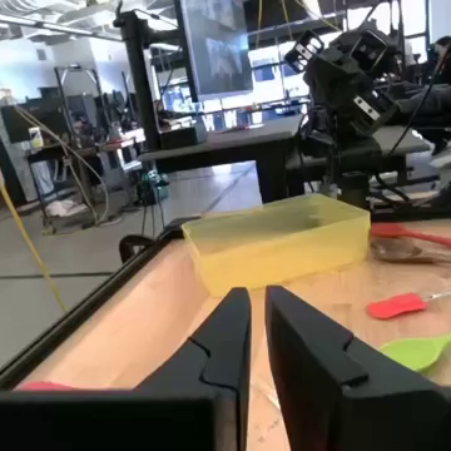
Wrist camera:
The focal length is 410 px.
1. By how much should the gripper move forward to bring its tips level with the green spatula at (416, 352)?
20.5 centimeters
2. Need to align with the green spatula at (416, 352): what's my horizontal and vertical correction?
right 16.9 centimeters; down 17.0 centimeters
